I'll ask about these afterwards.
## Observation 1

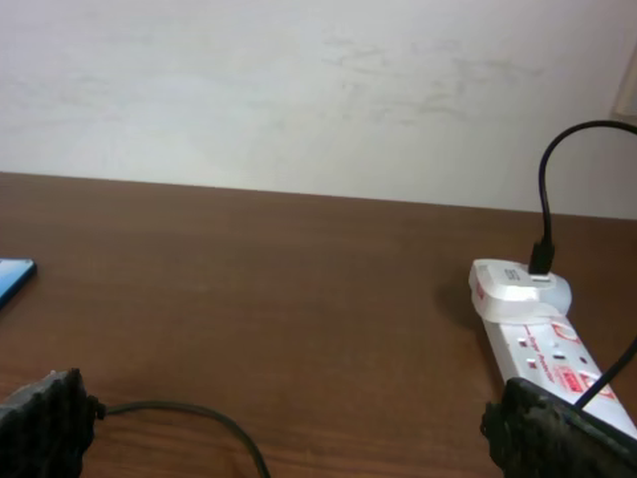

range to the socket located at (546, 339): 34 cm.
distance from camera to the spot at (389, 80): 55 cm.
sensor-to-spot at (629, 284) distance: 47 cm.
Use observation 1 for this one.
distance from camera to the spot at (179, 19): 53 cm.
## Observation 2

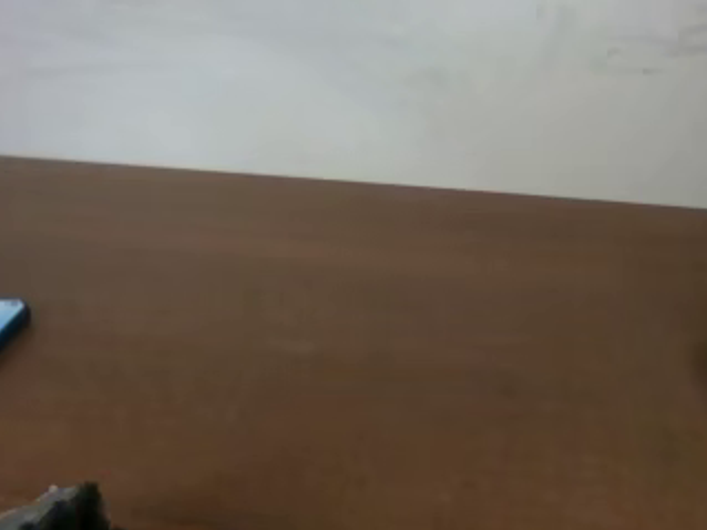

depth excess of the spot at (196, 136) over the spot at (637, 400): 30 cm.
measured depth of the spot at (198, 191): 64 cm.
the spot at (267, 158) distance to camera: 66 cm.
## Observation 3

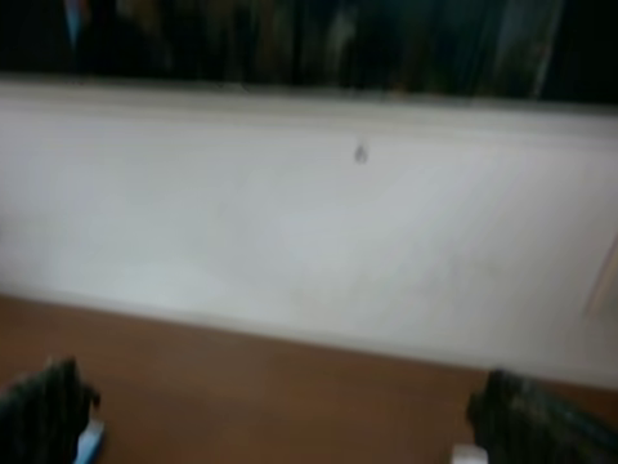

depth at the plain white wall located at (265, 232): 64 cm.
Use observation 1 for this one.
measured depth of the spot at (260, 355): 34 cm.
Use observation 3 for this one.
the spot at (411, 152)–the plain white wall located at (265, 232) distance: 24 cm.
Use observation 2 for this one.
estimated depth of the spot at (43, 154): 72 cm.
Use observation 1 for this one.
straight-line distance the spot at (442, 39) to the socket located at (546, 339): 37 cm.
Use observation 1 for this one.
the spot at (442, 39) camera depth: 52 cm.
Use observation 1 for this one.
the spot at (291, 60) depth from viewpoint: 54 cm.
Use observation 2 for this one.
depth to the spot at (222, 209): 61 cm.
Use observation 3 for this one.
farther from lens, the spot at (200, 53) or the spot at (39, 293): The spot at (39, 293).
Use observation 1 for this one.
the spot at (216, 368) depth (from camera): 33 cm.
